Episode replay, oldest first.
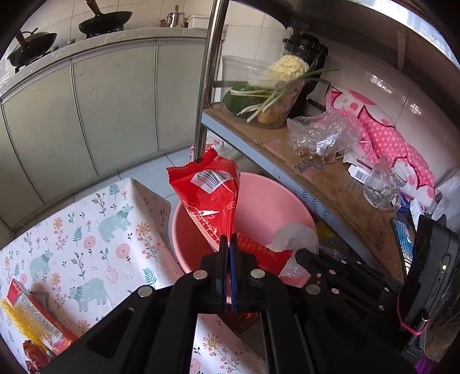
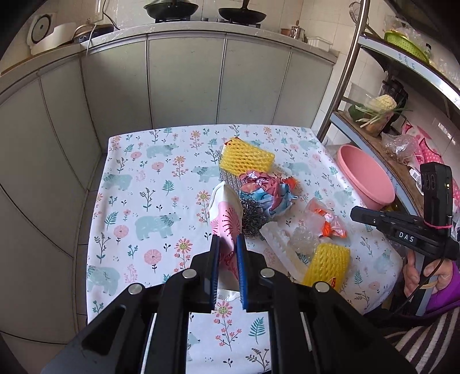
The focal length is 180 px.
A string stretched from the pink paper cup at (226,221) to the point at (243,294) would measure 0.063 metres.
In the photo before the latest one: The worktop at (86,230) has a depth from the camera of 0.200 metres.
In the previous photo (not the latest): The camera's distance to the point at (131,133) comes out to 0.785 metres.
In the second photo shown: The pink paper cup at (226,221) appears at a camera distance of 0.127 metres.
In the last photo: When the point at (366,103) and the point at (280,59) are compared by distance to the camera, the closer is the point at (366,103).
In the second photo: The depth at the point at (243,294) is 0.070 metres.
